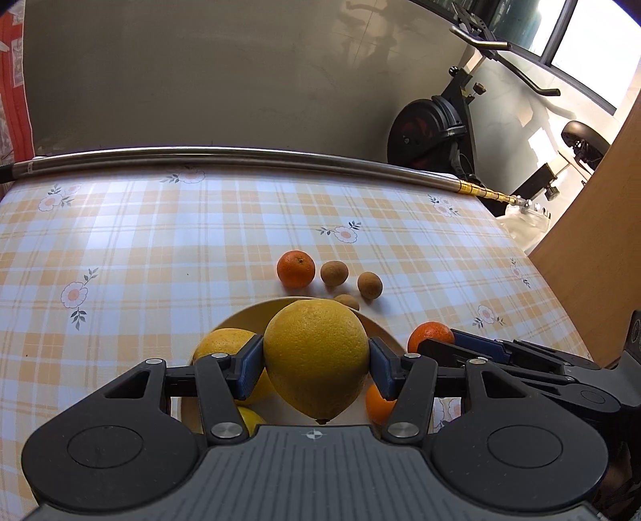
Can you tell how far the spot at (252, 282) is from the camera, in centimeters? I'd estimate 29 centimeters.
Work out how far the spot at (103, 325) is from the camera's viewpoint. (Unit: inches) Looks like 8 inches.
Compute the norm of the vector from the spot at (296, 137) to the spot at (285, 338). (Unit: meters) Estimated: 1.49 meters.
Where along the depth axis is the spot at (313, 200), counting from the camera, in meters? The camera is 0.41 meters from the spot at (313, 200).
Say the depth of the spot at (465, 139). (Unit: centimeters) Its depth is about 101 centimeters.
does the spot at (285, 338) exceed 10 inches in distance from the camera no
